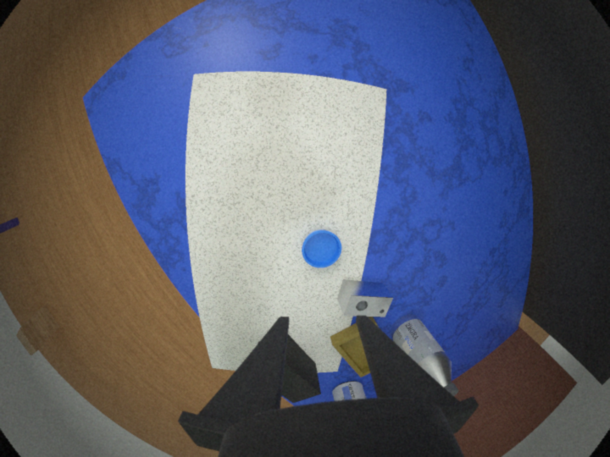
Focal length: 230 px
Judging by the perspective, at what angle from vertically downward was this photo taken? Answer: 18 degrees.
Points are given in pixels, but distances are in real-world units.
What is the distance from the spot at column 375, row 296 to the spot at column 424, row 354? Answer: 123 millimeters.
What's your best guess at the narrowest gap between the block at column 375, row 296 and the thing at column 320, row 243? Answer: 36 millimeters.
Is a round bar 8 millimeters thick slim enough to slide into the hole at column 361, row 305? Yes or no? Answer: Yes.
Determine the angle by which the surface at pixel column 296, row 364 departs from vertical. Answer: 0 degrees.
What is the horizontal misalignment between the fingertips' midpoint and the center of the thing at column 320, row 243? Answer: 26 millimeters.
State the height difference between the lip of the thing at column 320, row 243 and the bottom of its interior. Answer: 8 millimeters.
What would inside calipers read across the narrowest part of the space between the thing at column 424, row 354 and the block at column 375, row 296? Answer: 71 millimeters.
